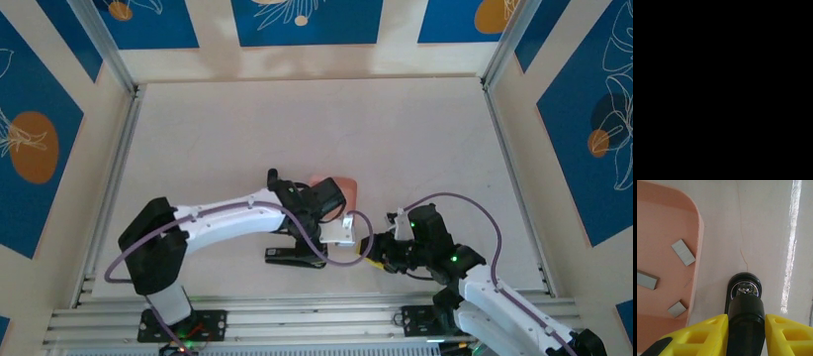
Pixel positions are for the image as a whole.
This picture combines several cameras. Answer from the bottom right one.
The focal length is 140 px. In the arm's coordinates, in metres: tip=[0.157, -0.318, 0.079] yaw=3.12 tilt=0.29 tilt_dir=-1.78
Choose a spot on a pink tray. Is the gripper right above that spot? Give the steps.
Pink tray: at (698, 235)
Spot straight below the gripper: (746, 321)
Offset right in the picture ≈ -0.042 m
Offset up in the picture ≈ 0.059 m
Picture right, in the arm's axes = (cos(yaw), sin(yaw)) = (cos(3.12), sin(3.12)) = (-1.000, 0.022)
Picture up, in the arm's axes = (-sin(yaw), cos(yaw)) = (-0.022, -1.000)
Move = offset right × picture right + offset up × picture up = -0.042 × (-1.000, 0.022) + 0.059 × (-0.022, -1.000) = (0.041, -0.060) m
Goal = tip + move = (0.157, -0.318) + (0.041, -0.060) = (0.198, -0.378) m
Distance to move = √(0.041² + (-0.060)²) = 0.073 m
Lined up (within 0.02 m)? 0.073 ≥ 0.02, so no
